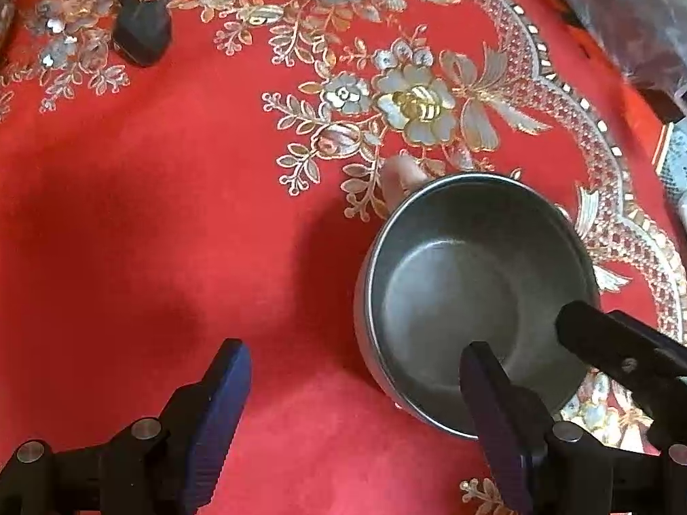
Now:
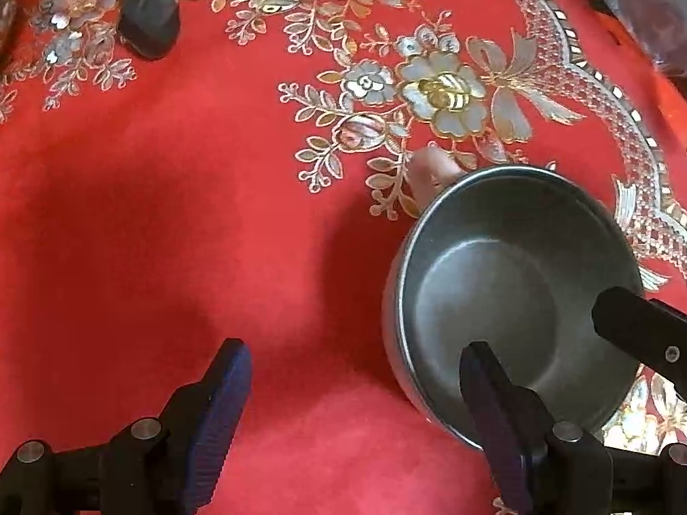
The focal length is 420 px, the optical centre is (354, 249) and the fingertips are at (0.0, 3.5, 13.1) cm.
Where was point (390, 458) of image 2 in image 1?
[362, 443]
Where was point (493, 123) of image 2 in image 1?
[462, 133]
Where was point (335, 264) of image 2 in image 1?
[310, 263]
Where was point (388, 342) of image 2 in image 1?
[359, 335]
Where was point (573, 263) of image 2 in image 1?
[533, 264]
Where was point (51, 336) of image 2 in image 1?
[46, 330]
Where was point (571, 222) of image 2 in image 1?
[532, 227]
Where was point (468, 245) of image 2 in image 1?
[435, 245]
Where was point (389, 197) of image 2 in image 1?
[362, 200]
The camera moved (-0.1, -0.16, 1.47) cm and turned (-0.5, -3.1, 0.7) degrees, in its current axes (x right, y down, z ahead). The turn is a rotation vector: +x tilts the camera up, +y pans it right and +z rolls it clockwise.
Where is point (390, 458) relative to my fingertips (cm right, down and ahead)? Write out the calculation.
Match in image 1: (362, 443)
Lens distortion: too large to triangulate
Depth ~ 15.1 cm
Right of the camera ~ 1.4 cm
Down from the camera ~ 8.3 cm
Offset = (right, down, depth) - fingertips = (1.4, 8.3, 15.1) - (0.0, 3.5, 13.1) = (1.4, 4.8, 2.0) cm
Between the fingers? no
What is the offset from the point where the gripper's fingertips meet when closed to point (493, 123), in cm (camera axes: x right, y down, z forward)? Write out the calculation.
Match in image 1: (462, 133)
Lens distortion: small
With the camera's turn undone = (462, 133) rotated by (0.5, 3.1, -0.7) degrees = (485, 126)
Parallax in x = 485 - 493 = -8 px, too small to triangulate
Depth ~ 19.5 cm
Right of the camera ~ 7.0 cm
Down from the camera ~ -6.3 cm
Offset = (right, down, depth) - fingertips = (7.0, -6.3, 19.5) - (0.0, 3.5, 13.1) = (7.0, -9.8, 6.4) cm
Between the fingers? no
